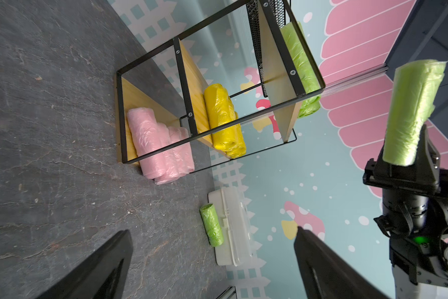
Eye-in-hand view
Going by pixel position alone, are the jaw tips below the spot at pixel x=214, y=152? Yes.
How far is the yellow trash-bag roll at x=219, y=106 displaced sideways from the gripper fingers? Right by 0.019 metres.
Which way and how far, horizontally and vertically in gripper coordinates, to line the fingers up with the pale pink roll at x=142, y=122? Left by 0.145 metres, down by 0.032 metres.
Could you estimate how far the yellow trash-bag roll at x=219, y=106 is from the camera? ~0.356 metres.
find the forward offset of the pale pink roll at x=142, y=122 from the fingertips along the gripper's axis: ~0.278 metres.
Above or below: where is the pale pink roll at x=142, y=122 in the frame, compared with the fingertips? Above.
